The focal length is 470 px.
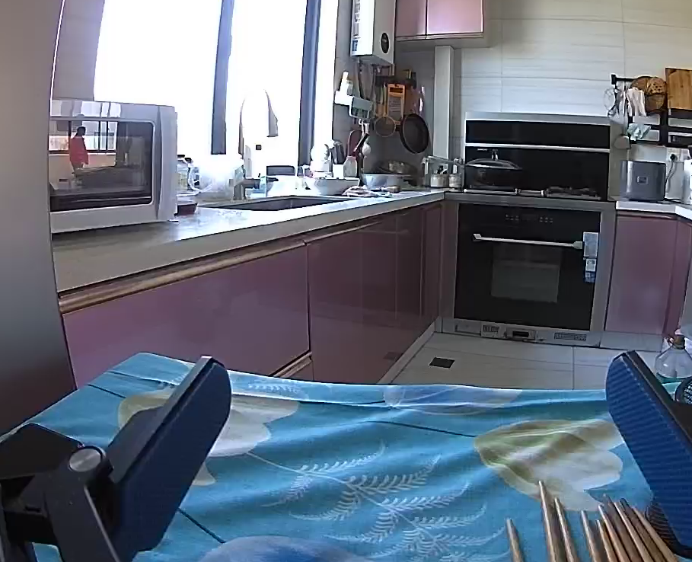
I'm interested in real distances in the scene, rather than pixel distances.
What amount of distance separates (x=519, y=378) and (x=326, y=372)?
1.029 m

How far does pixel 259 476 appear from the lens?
32.0 cm

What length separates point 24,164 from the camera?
0.428 m

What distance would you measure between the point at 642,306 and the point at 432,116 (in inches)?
68.37

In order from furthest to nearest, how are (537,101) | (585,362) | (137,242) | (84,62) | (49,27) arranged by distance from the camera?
1. (537,101)
2. (585,362)
3. (84,62)
4. (137,242)
5. (49,27)

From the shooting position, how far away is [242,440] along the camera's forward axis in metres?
0.363

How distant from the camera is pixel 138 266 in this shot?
2.420 feet

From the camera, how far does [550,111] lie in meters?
2.543

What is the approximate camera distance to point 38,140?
1.441ft

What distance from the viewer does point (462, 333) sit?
8.358 ft

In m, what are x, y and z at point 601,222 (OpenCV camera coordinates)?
(1.259, -0.269, 2.061)

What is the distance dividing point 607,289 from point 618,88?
1.256 meters

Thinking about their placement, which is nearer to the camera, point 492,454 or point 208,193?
point 492,454

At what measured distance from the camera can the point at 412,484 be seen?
0.314m

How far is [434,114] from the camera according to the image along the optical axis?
2824 millimetres

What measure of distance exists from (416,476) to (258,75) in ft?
6.888

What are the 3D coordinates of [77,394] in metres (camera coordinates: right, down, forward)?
(-0.272, 0.119, 0.405)

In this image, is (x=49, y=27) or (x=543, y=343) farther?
(x=543, y=343)

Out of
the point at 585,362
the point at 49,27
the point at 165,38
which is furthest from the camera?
the point at 585,362

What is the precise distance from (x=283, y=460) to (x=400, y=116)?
2.750 meters

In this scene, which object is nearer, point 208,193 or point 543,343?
point 208,193

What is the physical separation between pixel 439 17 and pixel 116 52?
1.983m

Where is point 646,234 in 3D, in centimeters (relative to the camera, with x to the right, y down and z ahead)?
(147.3, -20.2, 196.3)
